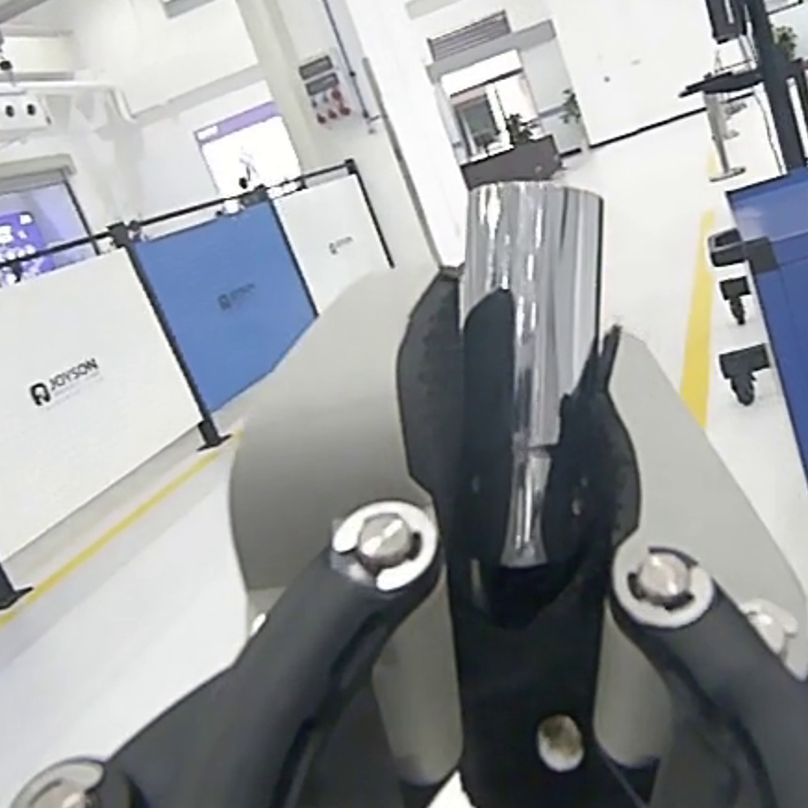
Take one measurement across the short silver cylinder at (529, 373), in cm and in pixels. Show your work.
Real size ~ 5.0 cm
Edge pixels: (525, 566), (533, 182)
Size in pixels = sqrt((533 - 525)**2 + (566 - 182)**2) = 384 px
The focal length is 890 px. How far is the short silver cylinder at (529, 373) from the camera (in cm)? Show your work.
Distance from the camera = focal length * real size / size in pixels = 890 * 5.0 / 384 = 11.6 cm
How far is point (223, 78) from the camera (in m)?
6.396
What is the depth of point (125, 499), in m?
3.967
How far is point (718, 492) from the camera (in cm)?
10.0
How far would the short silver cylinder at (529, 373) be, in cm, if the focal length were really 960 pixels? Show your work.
Distance from the camera = focal length * real size / size in pixels = 960 * 5.0 / 384 = 12.5 cm
